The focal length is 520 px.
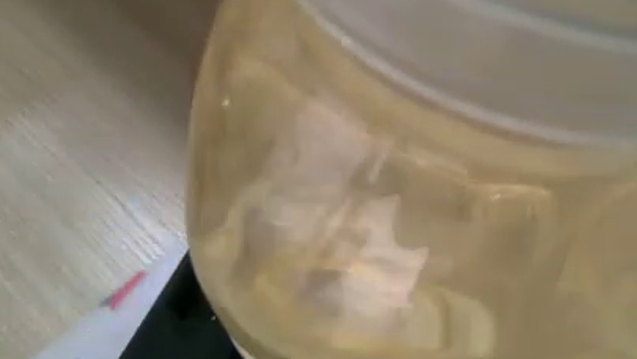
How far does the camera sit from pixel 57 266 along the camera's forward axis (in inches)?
13.38

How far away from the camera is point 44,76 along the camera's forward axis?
41.1cm

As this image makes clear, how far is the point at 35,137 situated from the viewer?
0.384 meters

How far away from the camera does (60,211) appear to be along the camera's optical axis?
35.9 cm

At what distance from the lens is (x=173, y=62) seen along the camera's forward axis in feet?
1.444

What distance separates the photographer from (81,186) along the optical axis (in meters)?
0.371

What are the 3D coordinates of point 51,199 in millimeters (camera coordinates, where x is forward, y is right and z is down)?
(362, -179, 13)

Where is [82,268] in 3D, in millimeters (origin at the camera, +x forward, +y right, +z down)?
(341, -150, 57)

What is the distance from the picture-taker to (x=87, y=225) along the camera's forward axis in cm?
35.7

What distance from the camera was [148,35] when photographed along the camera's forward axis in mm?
450

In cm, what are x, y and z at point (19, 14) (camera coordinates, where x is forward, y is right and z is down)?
(43.7, -24.0, -13.3)

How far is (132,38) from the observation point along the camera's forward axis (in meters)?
0.445
